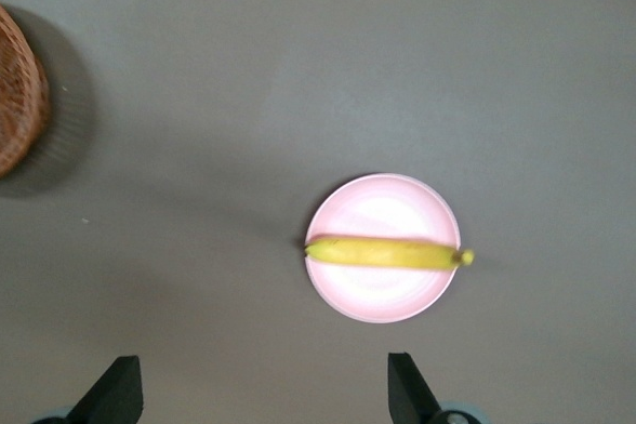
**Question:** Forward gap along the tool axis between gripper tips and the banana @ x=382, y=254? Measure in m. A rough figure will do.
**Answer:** roughly 0.37 meters

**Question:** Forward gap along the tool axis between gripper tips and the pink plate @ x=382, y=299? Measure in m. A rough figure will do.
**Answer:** roughly 0.40 meters

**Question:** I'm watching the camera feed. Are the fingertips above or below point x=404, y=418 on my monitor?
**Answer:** above

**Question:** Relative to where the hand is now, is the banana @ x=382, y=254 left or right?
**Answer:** right

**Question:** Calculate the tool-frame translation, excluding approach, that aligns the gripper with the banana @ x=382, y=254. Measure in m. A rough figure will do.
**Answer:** right by 0.13 meters / down by 0.04 meters

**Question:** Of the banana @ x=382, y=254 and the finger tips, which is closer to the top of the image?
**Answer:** the banana @ x=382, y=254

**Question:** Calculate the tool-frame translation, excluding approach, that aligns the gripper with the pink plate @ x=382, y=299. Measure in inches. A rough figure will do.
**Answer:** right by 5 inches / down by 4 inches

